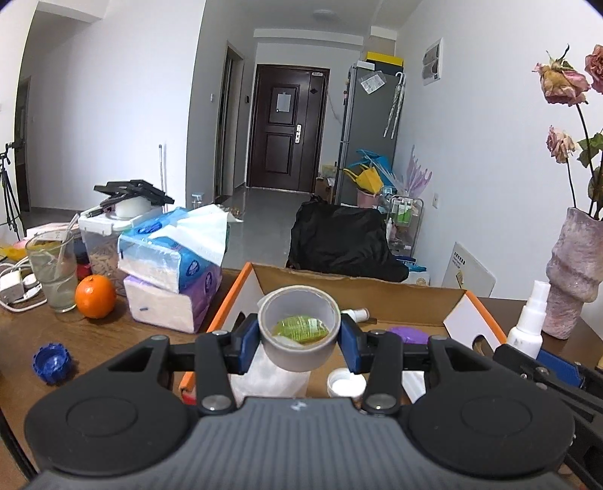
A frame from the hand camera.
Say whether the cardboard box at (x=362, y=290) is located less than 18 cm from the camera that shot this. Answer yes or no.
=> No.
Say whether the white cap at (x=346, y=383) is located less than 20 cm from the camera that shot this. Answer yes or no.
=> No.
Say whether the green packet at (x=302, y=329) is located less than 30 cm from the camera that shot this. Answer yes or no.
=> Yes.
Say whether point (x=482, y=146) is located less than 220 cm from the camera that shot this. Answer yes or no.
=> Yes.
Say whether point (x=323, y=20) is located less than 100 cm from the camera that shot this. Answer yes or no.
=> No.
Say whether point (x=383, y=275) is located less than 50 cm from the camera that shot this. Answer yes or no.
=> No.
